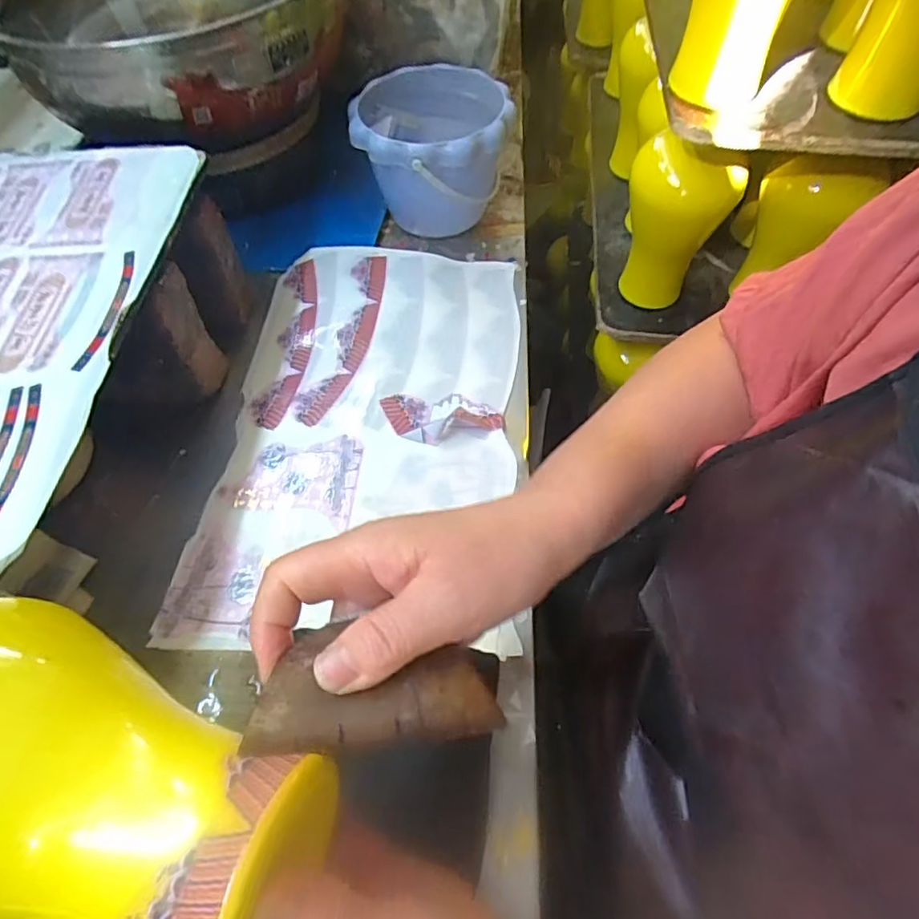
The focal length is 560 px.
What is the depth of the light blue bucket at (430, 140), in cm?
58.1
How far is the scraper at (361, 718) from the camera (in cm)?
21.7
